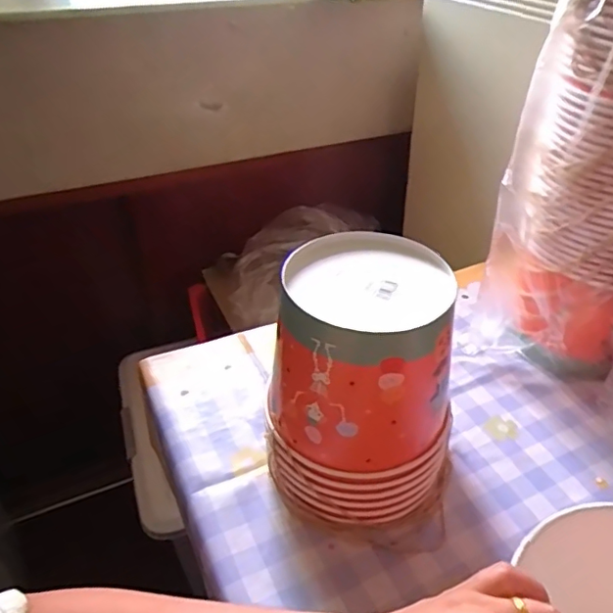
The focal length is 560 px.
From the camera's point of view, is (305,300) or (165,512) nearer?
(305,300)

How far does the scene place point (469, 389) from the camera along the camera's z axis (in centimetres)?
60.6

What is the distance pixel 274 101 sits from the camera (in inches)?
42.99

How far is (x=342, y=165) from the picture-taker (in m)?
1.095

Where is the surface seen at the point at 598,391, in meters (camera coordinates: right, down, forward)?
(0.317, 0.092, 0.601)

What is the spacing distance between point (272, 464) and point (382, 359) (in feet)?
0.535

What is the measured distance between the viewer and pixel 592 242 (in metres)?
0.518

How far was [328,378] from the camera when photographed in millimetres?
402

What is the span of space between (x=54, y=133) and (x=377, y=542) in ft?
3.209

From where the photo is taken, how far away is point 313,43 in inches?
40.80

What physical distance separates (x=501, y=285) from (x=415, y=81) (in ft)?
2.198

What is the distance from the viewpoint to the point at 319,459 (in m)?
0.445

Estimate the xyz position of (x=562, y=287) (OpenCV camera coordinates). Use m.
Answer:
(0.258, -0.019, 0.557)

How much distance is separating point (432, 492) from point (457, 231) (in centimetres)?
84.9

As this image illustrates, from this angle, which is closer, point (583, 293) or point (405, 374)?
point (405, 374)

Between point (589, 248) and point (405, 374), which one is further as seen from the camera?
point (589, 248)

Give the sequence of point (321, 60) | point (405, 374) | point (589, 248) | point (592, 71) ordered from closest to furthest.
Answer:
point (405, 374) → point (592, 71) → point (589, 248) → point (321, 60)

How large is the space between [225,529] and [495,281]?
1.280 feet

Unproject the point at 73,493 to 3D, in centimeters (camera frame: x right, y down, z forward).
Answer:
(-53.8, 43.2, 132.6)

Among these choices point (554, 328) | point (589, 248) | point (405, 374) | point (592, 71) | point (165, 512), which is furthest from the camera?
point (165, 512)

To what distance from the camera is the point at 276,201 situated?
1.064m

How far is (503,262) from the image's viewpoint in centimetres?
61.8

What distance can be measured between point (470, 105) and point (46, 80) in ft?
2.540
